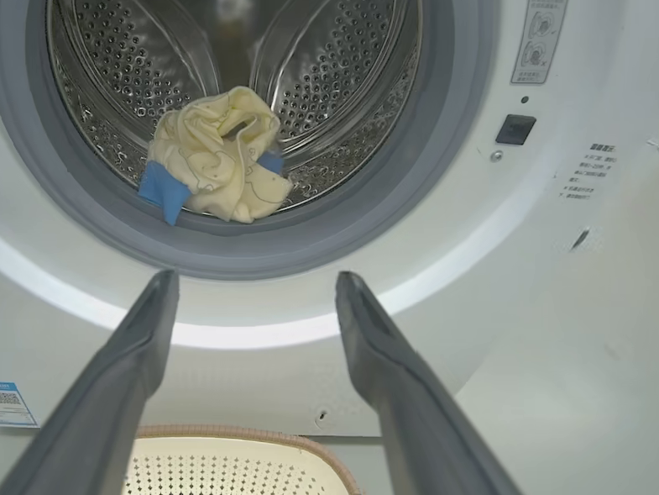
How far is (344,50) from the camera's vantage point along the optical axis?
603 mm

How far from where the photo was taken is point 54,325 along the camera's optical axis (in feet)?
1.160

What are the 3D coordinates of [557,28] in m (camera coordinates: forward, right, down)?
(0.273, 0.143, -0.138)

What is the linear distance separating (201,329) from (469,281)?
261 millimetres

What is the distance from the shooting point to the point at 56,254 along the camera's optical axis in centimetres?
32.1

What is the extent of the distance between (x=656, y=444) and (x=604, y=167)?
0.642m

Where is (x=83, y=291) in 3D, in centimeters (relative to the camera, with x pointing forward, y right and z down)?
(35.5, -22.7, 4.2)

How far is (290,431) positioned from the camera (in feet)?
1.878

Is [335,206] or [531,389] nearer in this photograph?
[335,206]

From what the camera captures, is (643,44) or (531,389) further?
(531,389)

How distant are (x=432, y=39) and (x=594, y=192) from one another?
18.1 cm

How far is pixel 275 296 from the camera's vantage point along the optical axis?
1.337ft

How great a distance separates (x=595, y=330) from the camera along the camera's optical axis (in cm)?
91.9

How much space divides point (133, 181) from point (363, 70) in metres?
0.392

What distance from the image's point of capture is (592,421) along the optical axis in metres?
0.748

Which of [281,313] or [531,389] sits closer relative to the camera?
[281,313]

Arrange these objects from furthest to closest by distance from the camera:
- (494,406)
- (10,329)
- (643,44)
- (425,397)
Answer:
(494,406)
(10,329)
(643,44)
(425,397)

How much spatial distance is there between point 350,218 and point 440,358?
0.217 meters

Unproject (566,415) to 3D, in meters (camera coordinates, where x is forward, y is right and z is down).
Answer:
(0.741, 0.377, 0.270)

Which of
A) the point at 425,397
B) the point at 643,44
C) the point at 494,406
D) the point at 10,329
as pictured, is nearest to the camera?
the point at 425,397

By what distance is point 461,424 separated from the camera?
67 millimetres

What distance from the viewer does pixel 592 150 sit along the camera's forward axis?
0.323m

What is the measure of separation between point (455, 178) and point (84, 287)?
338mm
